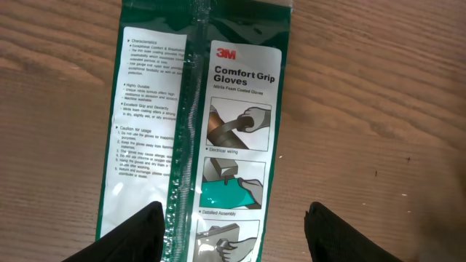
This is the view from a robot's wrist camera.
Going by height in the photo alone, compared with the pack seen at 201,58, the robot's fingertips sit lower.
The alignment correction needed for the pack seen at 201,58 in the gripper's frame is 2.6 centimetres left and 4.1 centimetres up.
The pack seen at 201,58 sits 13.2 centimetres from the gripper's fingertips.
